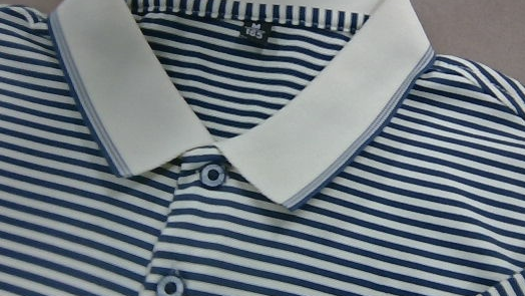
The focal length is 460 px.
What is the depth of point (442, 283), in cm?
19.4
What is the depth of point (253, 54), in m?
0.23
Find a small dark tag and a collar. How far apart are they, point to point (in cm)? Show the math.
Small dark tag: at (254, 30), depth ≈ 23.2 cm
Collar: at (143, 125), depth ≈ 21.2 cm
Offset across the image ≈ 6.8 cm
Depth offset = 23.2 - 21.2 = 2.0 cm
Total distance = √(offset across the image² + depth offset²) = √(6.8² + 2.0²) = 7.1 cm
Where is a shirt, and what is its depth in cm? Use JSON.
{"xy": [254, 185], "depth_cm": 20.1}
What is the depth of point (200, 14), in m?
0.24
